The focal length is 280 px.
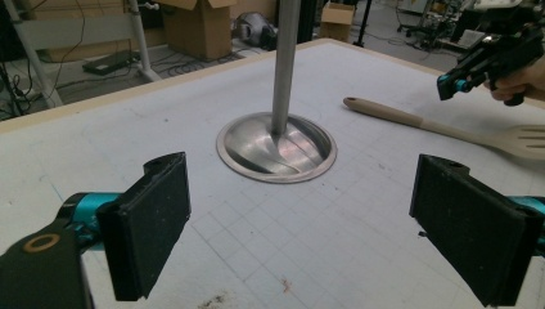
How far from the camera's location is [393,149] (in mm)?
359

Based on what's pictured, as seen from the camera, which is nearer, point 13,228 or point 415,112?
point 13,228

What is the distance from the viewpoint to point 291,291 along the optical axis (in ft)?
0.676

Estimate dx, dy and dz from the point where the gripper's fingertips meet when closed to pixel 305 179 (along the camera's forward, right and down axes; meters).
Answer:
(0.187, 0.025, 0.020)

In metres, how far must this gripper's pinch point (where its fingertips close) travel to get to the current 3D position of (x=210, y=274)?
0.142

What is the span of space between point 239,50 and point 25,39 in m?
1.404

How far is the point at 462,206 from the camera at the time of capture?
0.075 m

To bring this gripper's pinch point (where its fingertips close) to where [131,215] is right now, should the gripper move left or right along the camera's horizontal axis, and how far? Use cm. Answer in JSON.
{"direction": "left", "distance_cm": 4.2}

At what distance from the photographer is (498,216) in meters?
0.064

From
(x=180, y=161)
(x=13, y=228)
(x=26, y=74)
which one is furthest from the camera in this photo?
(x=26, y=74)

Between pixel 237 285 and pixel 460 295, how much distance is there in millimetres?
171

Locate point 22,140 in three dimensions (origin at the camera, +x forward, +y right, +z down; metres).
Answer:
(0.324, -0.293, -0.016)

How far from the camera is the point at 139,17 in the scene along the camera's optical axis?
5.590 ft

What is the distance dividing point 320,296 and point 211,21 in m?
2.213

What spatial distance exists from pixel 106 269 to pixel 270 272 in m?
0.125

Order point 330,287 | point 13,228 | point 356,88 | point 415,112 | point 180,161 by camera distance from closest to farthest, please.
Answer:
point 180,161 < point 330,287 < point 13,228 < point 415,112 < point 356,88

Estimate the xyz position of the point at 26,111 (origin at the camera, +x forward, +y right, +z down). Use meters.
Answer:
(1.462, -1.302, -0.227)

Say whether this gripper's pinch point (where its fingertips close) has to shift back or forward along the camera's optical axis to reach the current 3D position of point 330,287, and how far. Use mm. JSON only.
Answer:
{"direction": "forward", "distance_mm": 97}

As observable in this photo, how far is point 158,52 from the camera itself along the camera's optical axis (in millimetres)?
2310

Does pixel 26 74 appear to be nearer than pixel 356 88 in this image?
No

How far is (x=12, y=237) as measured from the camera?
0.226 metres

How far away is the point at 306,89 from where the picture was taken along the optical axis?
0.489 m

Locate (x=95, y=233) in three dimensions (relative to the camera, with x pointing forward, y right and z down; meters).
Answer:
(0.070, -0.045, 0.020)

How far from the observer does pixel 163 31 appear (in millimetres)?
2368

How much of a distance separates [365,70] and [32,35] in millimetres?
1721

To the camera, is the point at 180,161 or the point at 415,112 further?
the point at 415,112

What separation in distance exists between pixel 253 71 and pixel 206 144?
0.250 metres
